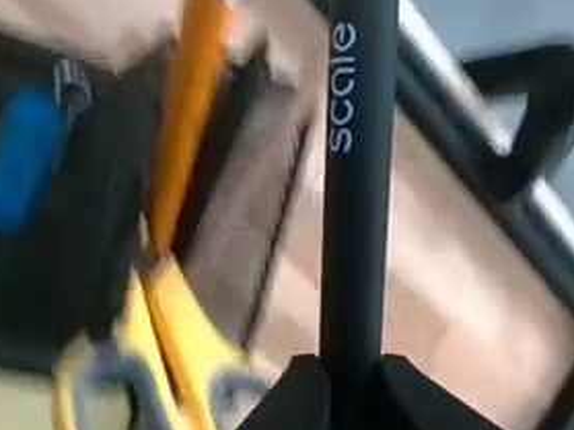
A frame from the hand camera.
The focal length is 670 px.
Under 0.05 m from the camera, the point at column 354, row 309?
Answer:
no
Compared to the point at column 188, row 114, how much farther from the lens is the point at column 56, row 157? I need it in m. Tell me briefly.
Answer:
by 0.073 m
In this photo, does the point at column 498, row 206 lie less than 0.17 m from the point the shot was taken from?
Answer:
no
